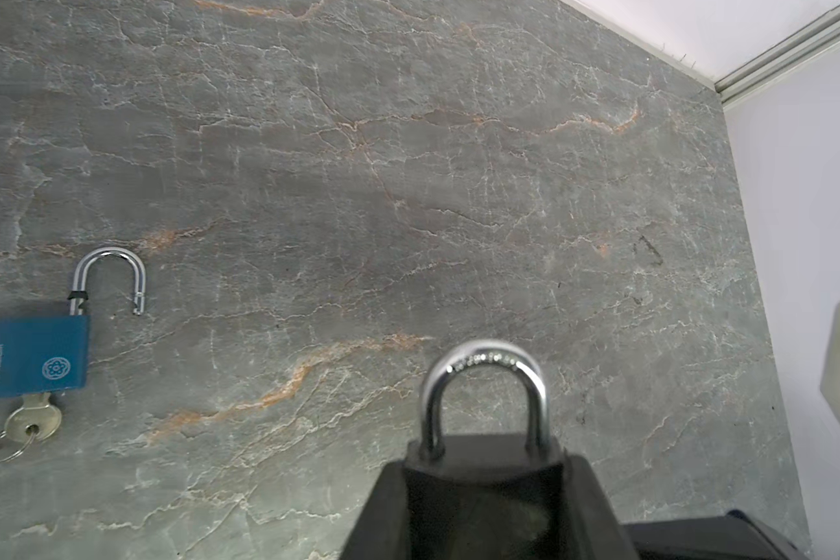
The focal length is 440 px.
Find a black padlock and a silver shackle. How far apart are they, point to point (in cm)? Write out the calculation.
Black padlock: at (482, 481), depth ≈ 8.2 cm
Silver shackle: at (482, 351), depth ≈ 8.4 cm
Difference in the image plane ≈ 2.2 cm
Depth difference = 8.4 - 8.2 = 0.2 cm
Straight-line distance = √(difference in the image plane² + depth difference²) = √(2.2² + 0.2²) = 2.2 cm
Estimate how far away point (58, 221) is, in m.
0.24
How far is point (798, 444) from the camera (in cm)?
54.7
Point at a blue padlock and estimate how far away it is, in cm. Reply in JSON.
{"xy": [33, 356], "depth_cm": 21.3}
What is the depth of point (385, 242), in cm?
33.8
